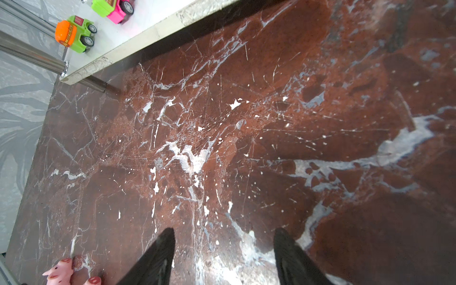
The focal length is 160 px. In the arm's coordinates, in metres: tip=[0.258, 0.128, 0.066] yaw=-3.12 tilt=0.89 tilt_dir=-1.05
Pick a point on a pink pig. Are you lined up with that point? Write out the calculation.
Pink pig: at (59, 274)
Spot straight below the gripper: (253, 220)
Error right in the image ≈ -0.316 m
Error up in the image ≈ -0.092 m
Image right, in the arm's axes = (cos(yaw), sin(yaw)) = (cos(-3.12), sin(-3.12)) = (-1.000, -0.022)
Image up, in the arm's axes = (-sin(yaw), cos(yaw)) = (0.022, -1.000)
Move = error right × image right + error up × image up = -0.316 × (-1.000, -0.022) + (-0.092) × (0.022, -1.000) = (0.314, 0.099) m
Goal = tip + move = (0.258, 0.128) + (0.314, 0.099) = (0.572, 0.227) m
Length of the move = √(0.314² + 0.099²) = 0.329 m
Lined up (within 0.02 m)? 0.329 ≥ 0.02, so no
